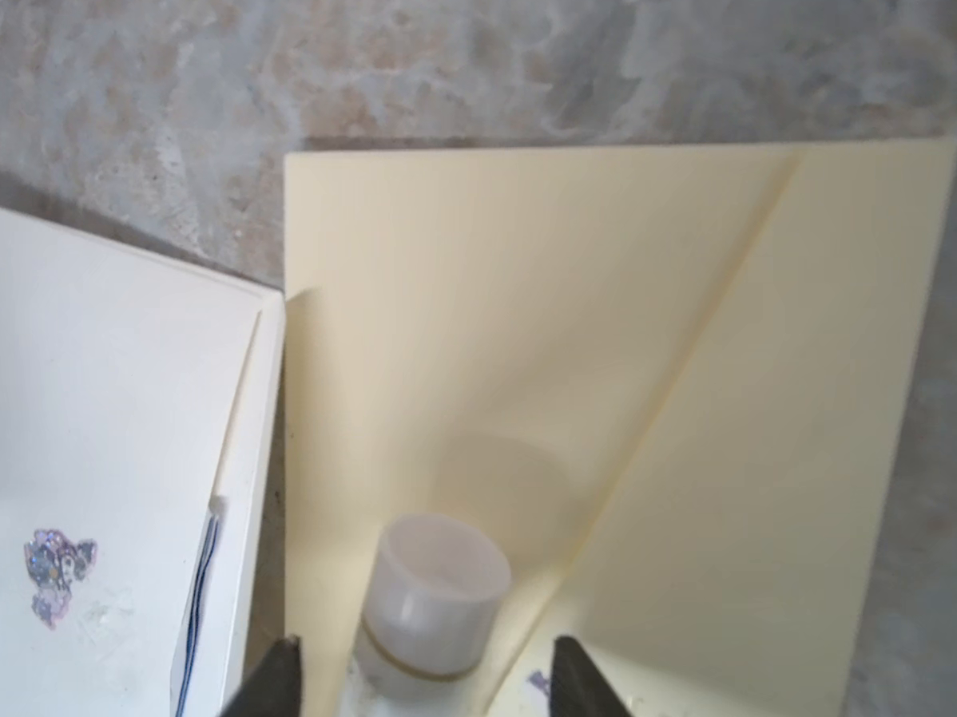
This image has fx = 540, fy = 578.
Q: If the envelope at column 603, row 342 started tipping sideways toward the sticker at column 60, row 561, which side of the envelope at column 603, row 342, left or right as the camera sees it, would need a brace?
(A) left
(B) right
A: A
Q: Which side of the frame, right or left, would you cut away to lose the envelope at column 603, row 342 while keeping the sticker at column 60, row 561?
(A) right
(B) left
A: A
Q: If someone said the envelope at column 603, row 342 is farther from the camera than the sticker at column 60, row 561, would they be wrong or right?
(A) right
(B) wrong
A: B
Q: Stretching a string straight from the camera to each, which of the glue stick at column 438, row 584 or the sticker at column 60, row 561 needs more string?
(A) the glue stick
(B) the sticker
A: B
